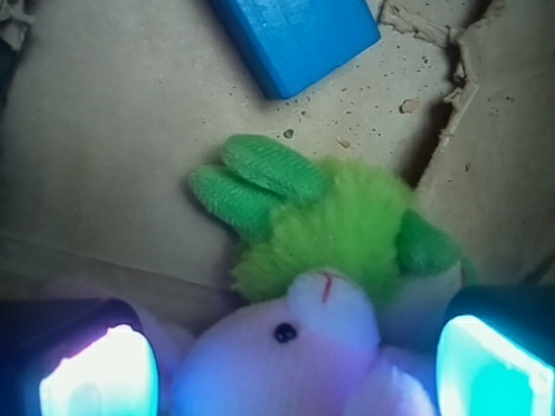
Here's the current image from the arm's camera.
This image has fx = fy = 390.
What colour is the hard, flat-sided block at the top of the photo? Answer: Blue
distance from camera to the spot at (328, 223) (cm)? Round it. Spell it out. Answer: Nine centimetres
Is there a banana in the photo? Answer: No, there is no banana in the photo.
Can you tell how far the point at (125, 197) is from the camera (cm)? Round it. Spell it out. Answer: Nine centimetres
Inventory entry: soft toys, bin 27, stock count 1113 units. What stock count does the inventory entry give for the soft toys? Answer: 1113 units
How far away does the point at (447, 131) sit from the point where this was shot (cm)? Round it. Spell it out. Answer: Eleven centimetres
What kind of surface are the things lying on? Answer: Worn, torn cardboard
